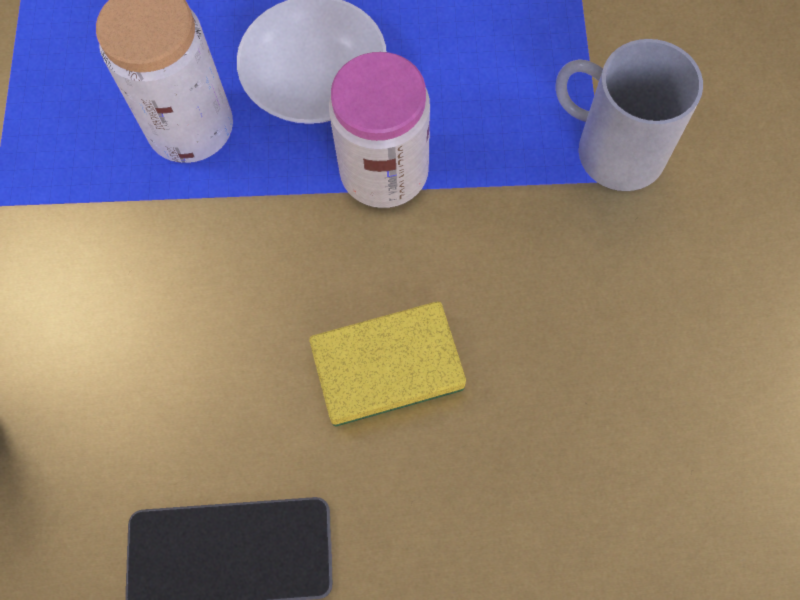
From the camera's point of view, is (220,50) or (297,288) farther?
(220,50)

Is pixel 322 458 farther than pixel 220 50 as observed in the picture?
No

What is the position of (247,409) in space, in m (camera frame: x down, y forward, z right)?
(0.090, 0.743, -0.126)

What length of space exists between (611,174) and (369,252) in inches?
8.73

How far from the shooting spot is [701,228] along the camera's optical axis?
791 millimetres

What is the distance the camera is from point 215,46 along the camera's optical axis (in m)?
0.867

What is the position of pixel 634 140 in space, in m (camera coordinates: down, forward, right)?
(-0.129, 0.725, 0.189)

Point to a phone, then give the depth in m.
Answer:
(231, 551), 0.695 m

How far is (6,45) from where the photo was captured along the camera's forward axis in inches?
34.43

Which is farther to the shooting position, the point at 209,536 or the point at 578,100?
the point at 578,100

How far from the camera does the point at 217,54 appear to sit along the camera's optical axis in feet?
2.834

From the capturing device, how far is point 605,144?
75.3 centimetres

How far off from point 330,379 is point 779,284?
1.287ft

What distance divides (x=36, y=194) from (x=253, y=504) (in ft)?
1.152

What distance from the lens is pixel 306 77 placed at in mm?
848

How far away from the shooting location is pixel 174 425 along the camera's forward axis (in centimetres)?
73.9

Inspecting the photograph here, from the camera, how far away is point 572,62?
0.746 m

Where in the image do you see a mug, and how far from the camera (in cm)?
(642, 93), 79.1 cm

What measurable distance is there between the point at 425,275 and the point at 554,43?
269 mm
